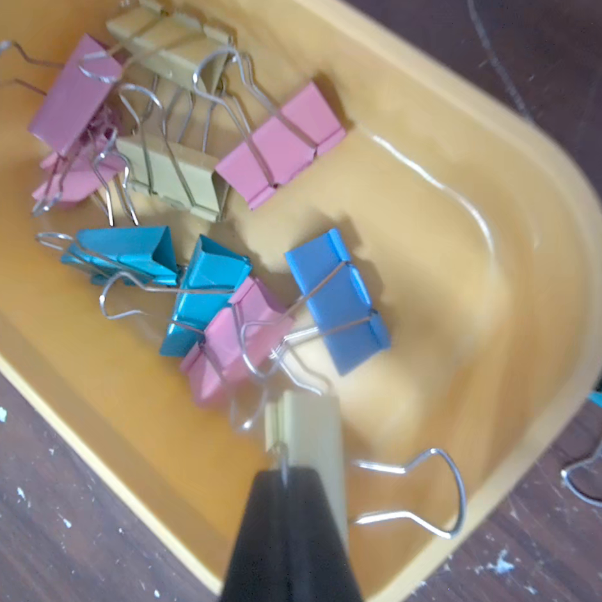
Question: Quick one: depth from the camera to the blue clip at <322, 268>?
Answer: In this image, the depth of the blue clip at <322, 268> is roughly 18.3cm.

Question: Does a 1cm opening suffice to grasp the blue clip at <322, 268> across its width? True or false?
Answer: False.

